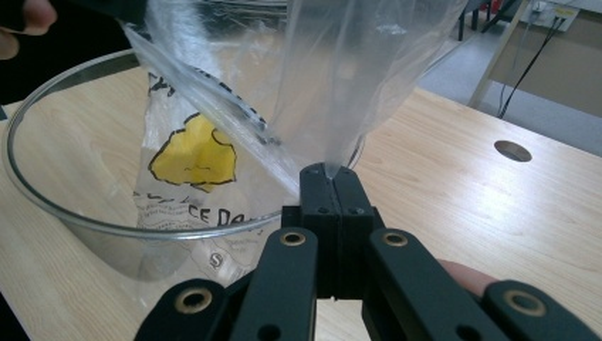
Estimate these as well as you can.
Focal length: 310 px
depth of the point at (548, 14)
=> 122.4 centimetres
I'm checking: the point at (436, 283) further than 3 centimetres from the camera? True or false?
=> True
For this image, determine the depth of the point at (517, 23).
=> 130.9 centimetres
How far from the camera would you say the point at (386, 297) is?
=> 6.0 centimetres
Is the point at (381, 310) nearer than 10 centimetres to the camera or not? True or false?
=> True
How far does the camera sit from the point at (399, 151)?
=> 41.1 centimetres
